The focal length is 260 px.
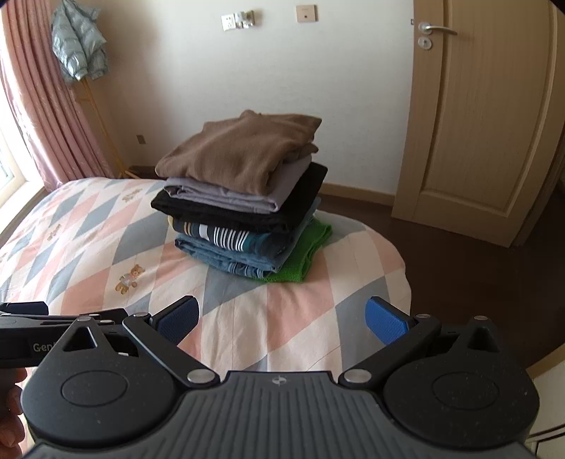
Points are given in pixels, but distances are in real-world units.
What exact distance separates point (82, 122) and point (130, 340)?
2.137 meters

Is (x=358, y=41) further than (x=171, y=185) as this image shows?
Yes

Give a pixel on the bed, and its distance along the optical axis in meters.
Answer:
(88,240), 0.596 meters

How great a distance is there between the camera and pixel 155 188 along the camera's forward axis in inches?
28.93

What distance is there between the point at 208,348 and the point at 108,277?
0.314 meters

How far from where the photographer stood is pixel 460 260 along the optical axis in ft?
3.895

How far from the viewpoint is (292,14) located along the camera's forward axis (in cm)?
93.8

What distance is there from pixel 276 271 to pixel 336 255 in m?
0.123

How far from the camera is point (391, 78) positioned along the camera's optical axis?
1.031 metres

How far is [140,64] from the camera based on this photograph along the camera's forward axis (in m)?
1.327

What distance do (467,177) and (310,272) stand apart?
115.5cm

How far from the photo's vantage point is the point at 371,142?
1.325 meters

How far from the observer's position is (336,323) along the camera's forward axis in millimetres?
403

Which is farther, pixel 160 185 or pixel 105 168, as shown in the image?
pixel 105 168

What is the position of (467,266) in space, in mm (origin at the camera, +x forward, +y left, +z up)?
(1155, -993, -135)

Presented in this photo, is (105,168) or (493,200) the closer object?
(493,200)

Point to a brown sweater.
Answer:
[244, 155]

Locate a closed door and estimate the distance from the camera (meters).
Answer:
[484,117], 0.840 meters

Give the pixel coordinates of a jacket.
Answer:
[77, 42]

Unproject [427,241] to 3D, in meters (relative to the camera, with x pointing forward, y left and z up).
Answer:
(1.304, -0.810, -0.005)

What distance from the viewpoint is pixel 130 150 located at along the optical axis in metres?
2.020
